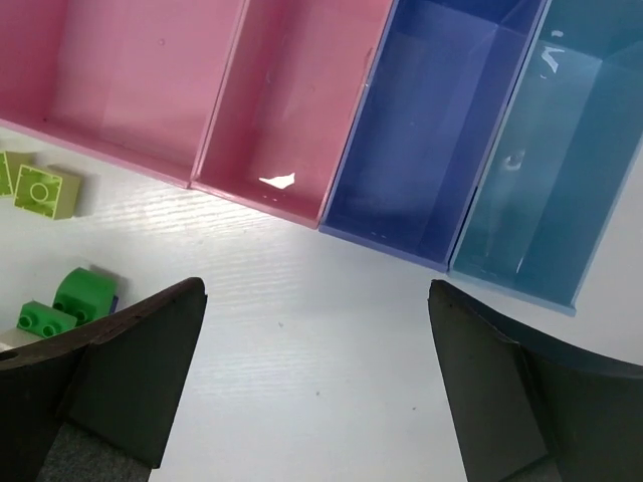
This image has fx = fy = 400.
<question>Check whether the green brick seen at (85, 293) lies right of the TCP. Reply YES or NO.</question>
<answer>NO.</answer>
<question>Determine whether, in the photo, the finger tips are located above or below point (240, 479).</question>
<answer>Above.</answer>
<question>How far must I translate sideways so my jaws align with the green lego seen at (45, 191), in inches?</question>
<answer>Left by 7.9 in.</answer>
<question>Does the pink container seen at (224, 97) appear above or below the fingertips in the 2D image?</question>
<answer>Above.</answer>
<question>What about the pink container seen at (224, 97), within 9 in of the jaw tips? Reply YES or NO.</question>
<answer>YES.</answer>
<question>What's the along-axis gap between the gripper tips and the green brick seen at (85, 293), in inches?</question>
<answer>Approximately 2.6 in.</answer>
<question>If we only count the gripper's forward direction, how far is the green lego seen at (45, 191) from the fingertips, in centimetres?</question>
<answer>Approximately 12.4 cm.</answer>
